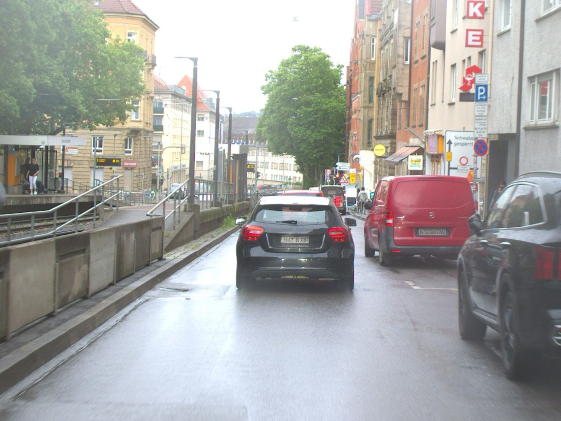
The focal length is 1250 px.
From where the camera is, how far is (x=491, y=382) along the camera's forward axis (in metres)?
10.5

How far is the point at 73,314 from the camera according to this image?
1374cm

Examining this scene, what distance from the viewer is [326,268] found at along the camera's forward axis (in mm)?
17782

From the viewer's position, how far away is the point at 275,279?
1788 cm

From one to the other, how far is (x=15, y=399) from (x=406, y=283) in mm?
12172

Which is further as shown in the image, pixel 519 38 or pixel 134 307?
pixel 519 38

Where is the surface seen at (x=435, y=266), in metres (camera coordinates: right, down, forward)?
(3.09, 1.12, 24.86)

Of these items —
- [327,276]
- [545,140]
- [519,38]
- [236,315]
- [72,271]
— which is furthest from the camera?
[519,38]

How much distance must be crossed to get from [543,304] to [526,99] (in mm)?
26457

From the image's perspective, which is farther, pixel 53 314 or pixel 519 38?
pixel 519 38

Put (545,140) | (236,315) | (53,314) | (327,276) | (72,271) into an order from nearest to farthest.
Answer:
(53,314) < (72,271) < (236,315) < (327,276) < (545,140)

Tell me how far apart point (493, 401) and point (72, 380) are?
11.3ft

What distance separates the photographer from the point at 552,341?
30.1 ft

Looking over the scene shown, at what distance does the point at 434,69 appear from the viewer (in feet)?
204

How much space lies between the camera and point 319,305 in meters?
16.9

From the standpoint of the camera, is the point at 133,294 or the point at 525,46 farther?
the point at 525,46

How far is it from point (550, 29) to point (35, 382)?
25122mm

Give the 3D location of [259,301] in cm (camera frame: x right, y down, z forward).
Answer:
(-29, 128, 1772)

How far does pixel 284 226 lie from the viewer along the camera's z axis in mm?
17901

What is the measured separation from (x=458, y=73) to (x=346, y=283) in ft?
109

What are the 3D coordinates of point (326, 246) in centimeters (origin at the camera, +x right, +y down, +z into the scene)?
(64, 50, 1758)

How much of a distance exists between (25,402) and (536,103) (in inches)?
1060

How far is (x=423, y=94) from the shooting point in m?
68.7
